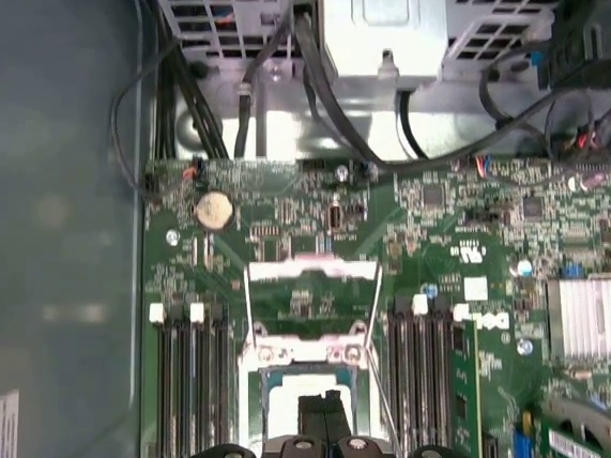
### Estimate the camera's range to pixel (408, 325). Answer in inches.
Along the camera's viewing axis, pixel (408, 325) is 9.1 inches out.

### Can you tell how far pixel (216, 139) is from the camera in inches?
Looking through the camera, pixel (216, 139) is about 9.9 inches away.

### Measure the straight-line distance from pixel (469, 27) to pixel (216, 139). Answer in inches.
The segment joining pixel (469, 27) and pixel (216, 139) has a length of 5.9 inches.

